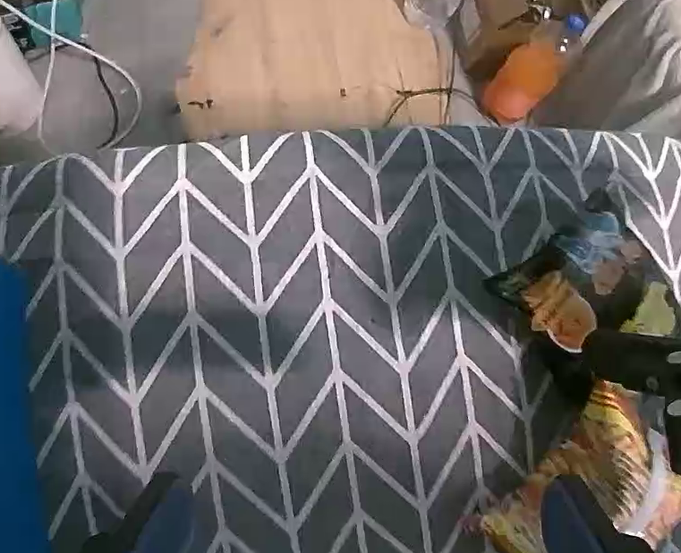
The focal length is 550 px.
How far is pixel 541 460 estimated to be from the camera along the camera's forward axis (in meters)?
0.226

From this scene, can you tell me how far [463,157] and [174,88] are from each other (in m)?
0.886

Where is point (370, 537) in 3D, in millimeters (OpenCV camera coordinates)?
(12, 106, 206)

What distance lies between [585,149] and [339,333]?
16.5cm

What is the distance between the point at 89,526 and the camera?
186 mm

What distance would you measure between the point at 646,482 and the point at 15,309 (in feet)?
0.838

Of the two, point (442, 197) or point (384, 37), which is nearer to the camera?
point (442, 197)

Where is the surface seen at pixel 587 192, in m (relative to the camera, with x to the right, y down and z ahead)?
(0.126, -0.045, 0.260)

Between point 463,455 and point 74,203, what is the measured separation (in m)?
0.197

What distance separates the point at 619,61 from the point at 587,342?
2.841 ft

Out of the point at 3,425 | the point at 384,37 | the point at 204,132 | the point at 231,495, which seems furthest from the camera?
the point at 384,37

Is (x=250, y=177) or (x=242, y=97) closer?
(x=250, y=177)

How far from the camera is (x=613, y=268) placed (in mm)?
220

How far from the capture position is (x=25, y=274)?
0.202 metres

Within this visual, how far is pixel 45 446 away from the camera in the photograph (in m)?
0.190

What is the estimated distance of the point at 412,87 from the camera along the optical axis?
1075 mm

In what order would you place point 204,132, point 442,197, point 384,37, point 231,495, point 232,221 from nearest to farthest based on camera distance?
point 231,495, point 232,221, point 442,197, point 204,132, point 384,37

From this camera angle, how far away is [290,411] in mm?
212

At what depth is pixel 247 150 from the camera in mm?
230

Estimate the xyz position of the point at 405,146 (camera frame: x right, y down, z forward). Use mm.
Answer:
(29, -60, 245)

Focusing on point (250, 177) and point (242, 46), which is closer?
point (250, 177)

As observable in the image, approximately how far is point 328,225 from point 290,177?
0.087 ft

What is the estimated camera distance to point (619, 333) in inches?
6.63
